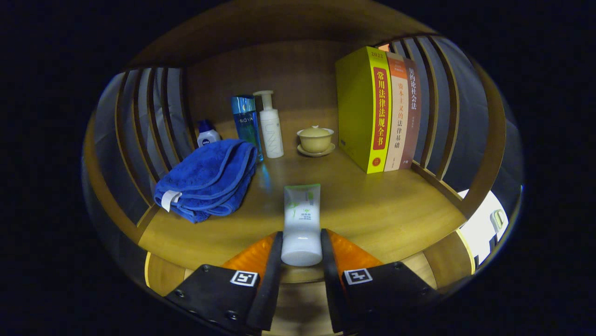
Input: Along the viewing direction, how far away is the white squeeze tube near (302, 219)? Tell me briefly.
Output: 0.137 m.
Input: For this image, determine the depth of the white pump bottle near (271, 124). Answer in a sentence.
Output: The camera is 0.330 m from the white pump bottle near (271, 124).
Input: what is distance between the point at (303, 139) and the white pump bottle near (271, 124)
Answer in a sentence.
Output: They're about 0.084 m apart.
